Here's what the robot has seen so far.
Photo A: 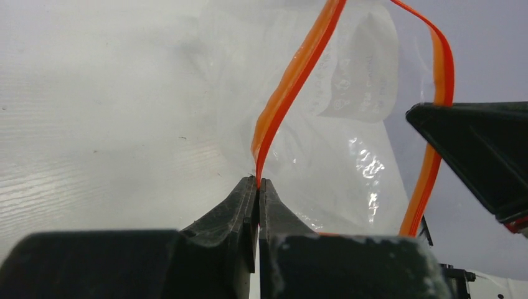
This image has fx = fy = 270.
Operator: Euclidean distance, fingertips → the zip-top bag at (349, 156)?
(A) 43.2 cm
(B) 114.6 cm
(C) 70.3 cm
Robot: (A)
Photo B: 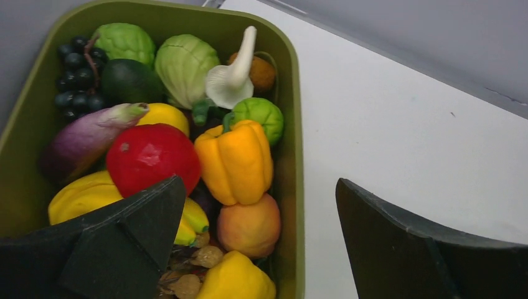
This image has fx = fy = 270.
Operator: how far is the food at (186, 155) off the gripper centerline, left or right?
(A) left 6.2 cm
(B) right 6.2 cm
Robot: (A)
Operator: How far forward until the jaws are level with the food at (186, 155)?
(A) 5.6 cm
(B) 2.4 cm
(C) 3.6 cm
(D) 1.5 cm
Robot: (A)
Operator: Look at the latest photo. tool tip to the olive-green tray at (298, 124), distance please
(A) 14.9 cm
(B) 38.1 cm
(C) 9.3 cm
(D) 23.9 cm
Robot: (A)
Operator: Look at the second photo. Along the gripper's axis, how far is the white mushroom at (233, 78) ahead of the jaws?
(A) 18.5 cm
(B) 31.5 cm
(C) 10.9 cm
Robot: (A)
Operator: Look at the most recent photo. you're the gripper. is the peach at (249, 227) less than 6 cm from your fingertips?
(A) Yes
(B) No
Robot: (B)
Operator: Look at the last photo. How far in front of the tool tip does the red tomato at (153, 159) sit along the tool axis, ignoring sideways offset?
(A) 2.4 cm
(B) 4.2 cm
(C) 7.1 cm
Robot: (B)
